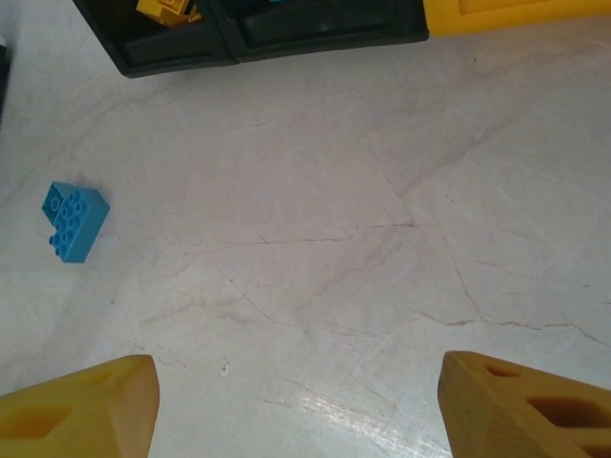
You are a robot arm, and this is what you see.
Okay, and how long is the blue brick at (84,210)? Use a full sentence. The overall length of the blue brick at (84,210) works out to 6.7 centimetres.
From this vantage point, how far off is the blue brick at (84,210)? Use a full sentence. Judging by eye, the blue brick at (84,210) is 36.7 centimetres from the camera.
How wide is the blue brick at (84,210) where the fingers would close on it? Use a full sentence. From the image, the width of the blue brick at (84,210) is estimated at 4.0 centimetres.
